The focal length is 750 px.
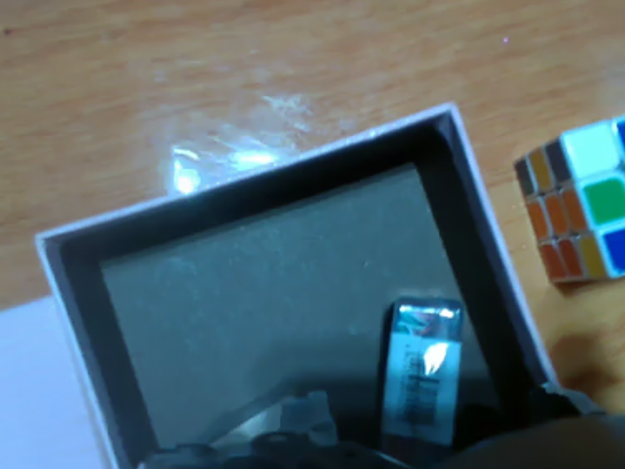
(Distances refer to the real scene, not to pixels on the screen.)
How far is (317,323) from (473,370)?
6.1 cm

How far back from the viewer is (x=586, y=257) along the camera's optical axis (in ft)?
0.82

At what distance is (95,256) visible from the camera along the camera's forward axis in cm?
28.2

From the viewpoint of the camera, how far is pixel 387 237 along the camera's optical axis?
288 mm

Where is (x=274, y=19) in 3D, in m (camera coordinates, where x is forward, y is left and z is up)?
(0.298, 0.015, 0.085)

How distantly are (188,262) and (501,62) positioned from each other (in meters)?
0.15

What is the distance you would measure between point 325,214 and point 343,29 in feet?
0.25

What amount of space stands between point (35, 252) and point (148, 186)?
1.94 inches

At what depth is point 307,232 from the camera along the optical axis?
0.29m

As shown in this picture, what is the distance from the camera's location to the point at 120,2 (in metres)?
0.30

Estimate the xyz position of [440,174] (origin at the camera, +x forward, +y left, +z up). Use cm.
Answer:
(28.1, -4.8, 2.2)

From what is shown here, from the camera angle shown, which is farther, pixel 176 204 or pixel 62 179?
pixel 62 179

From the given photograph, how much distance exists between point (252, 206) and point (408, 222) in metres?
0.06

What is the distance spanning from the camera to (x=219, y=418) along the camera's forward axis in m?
0.28

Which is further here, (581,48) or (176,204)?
(581,48)

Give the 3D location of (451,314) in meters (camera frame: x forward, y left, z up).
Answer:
(0.234, -0.043, -0.025)

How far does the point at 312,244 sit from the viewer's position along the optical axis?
0.29m

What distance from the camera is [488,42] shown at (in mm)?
300

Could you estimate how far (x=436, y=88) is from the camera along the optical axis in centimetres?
29.7
